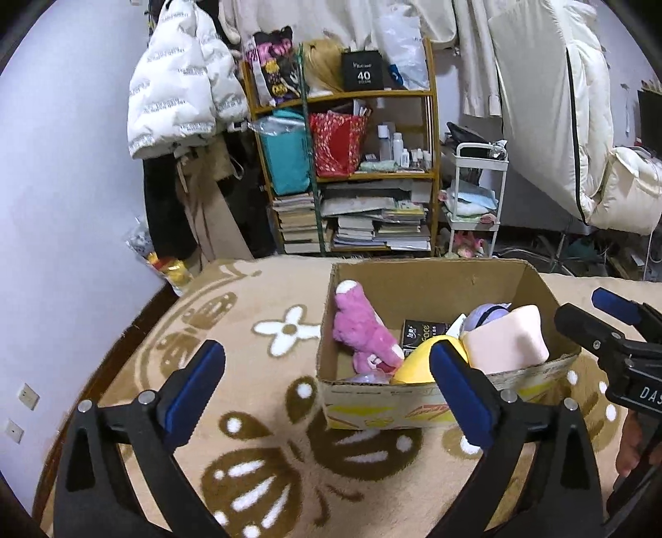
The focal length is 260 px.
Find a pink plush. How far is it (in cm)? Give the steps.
Position in the image: (359, 327)
Endpoints: (343, 343), (380, 319)
Size in pixels = sqrt((380 - 343)^2 + (343 - 319)^2) = 44 px
Physical size ≈ 4.2 cm
Depth = focal length * physical size / size in pixels = 260 * 4.2 / 44 = 24.8 cm
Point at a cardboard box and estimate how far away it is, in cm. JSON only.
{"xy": [437, 288], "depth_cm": 27.7}
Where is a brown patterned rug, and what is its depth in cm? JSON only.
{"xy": [263, 460], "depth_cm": 20.0}
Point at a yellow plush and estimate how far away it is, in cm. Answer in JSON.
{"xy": [414, 371], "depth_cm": 22.4}
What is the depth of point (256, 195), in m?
1.079
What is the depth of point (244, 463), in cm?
19.6
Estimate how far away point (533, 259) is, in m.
0.939
